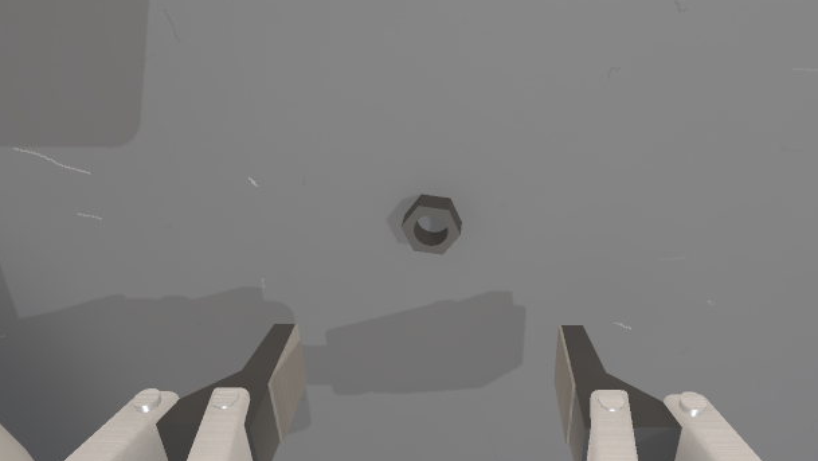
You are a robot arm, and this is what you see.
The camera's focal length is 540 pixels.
Suppose you drive the end effector forward by 0.34 in. Would you still come up short of the nut? yes
How far are the tips of the gripper jaws from the spot at (603, 339), in inches? Digits only. 2.1
how far the spot at (184, 97) from gripper fingers
(in inches) Digits only. 3.3
Relative to the hand, does the spot at (321, 449) fall on the left or right? left
How much up or down, in tool terms, separates the jaws' aim from the nut, in inches? Digits only. Count up as positive. +0.8
What advance is still needed to bring the fingertips level with the spot at (321, 449), in inches? Digits only. 1.0
